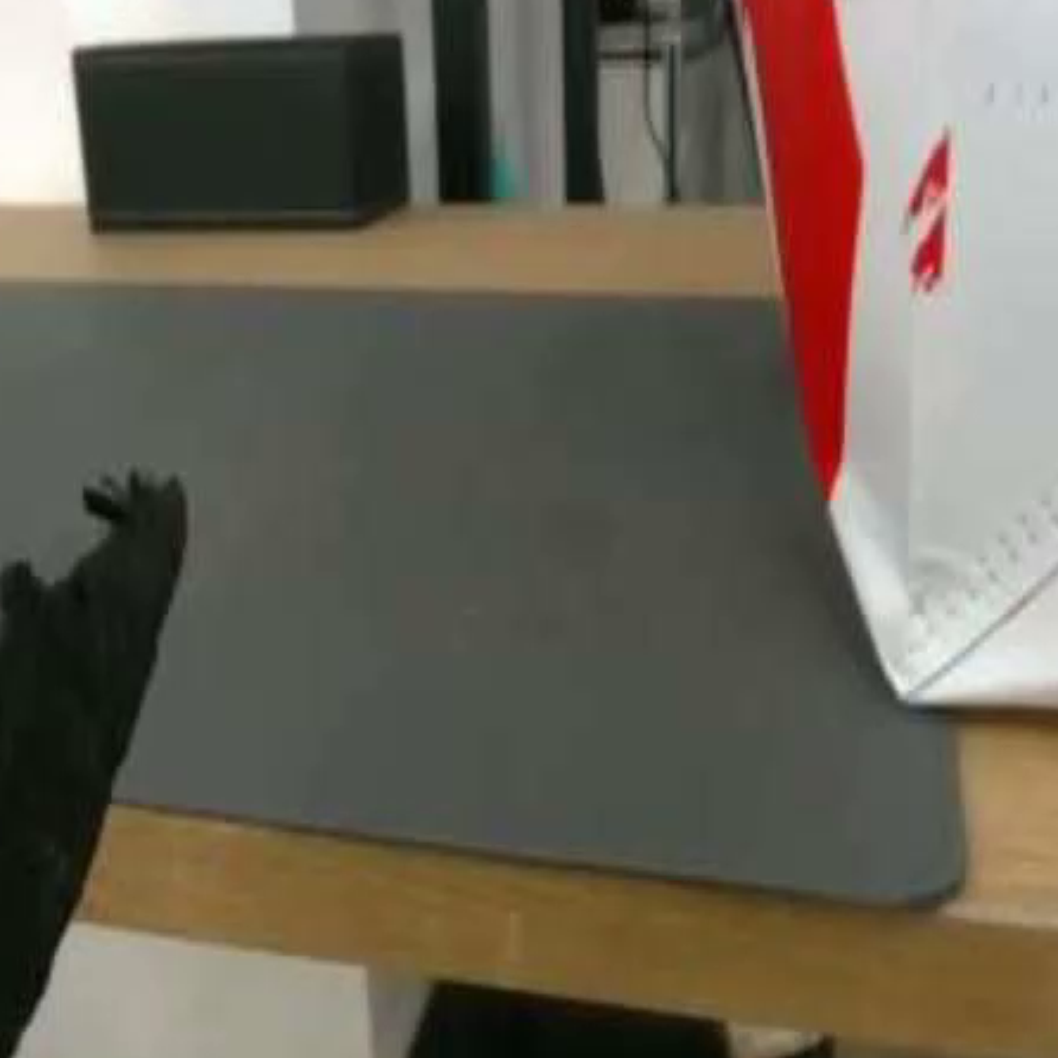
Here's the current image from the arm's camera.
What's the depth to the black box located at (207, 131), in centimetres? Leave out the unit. 78.2
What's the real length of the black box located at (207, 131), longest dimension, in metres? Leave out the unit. 0.224
